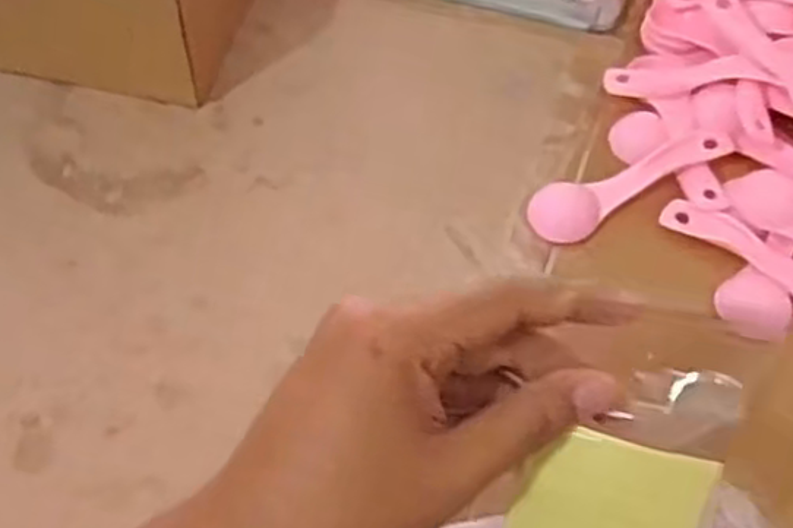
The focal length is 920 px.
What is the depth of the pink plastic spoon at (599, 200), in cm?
48.4
